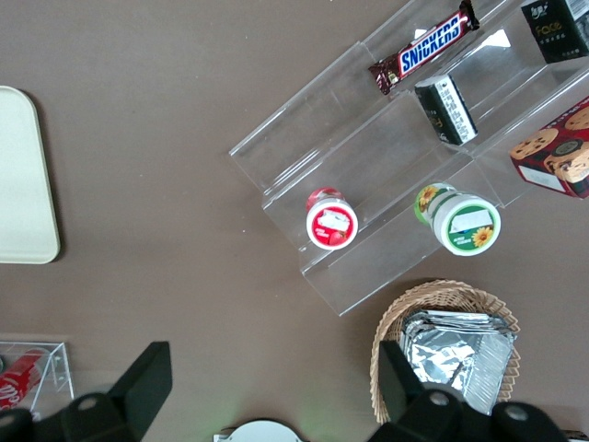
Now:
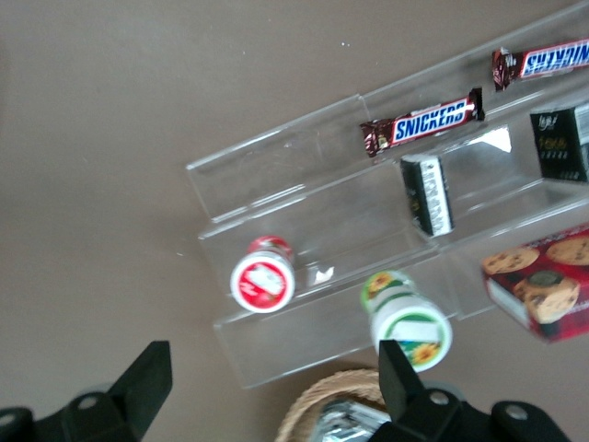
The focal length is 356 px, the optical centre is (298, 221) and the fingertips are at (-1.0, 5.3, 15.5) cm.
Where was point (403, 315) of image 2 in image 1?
[457, 210]
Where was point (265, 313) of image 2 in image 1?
[341, 248]
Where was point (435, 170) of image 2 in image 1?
[449, 87]
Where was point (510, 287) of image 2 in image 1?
[540, 163]
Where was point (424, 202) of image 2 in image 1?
[447, 116]
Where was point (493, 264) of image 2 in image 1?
[521, 150]
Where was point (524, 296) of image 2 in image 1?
[554, 166]
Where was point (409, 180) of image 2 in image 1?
[428, 102]
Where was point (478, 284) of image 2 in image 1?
[511, 172]
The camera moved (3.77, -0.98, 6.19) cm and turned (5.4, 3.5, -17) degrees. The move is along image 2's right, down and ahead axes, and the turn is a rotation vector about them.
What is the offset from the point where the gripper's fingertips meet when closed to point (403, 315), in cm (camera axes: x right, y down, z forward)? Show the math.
In image 1: (457, 210)
Lens distortion: small
Corrected for the turn = (457, 210) rotated by (-5.4, -3.5, 17) degrees = (424, 286)
Parallax in y = 286 − 315 = -29 px
Pixels from centre = 286 − 221 = 65 px
Depth = (focal length × move down − pixels from centre × move ahead) / parallax = (356 × (-0.98) − 65 × 6.19) / (-29) = (-348.88 − 402.35) / (-29) = -751.23 / (-29) = 25.9 cm
Right of the camera = (x − centre x) × depth / focal length = (403 − 298) × 25.9 / 356 = 7.6 cm
Down from the camera = (y − centre y) × depth / focal length = (315 − 221) × 25.9 / 356 = 6.8 cm
Offset = (right, down, depth) − fingertips = (7.6, 6.8, 25.9) − (-1.0, 5.3, 15.5) = (8.6, 1.5, 10.4) cm
Between the fingers? no
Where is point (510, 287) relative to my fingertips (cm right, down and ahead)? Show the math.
In image 1: (540, 163)
Lens distortion: small
Corrected for the turn = (540, 163) rotated by (-5.4, -3.5, 17) degrees = (511, 265)
Parallax in y = 265 − 287 = -22 px
Pixels from centre = 265 − 221 = 44 px
Depth = (focal length × move down − pixels from centre × move ahead) / parallax = (356 × (-0.98) − 44 × 6.19) / (-22) = (-348.88 − 272.36) / (-22) = -621.24 / (-22) = 28.2 cm
Right of the camera ≈ 17.0 cm
Down from the camera ≈ 5.3 cm
Offset = (right, down, depth) − fingertips = (17.0, 5.3, 28.2) − (-1.0, 5.3, 15.5) = (18.0, 0.0, 12.7) cm
Between the fingers? no
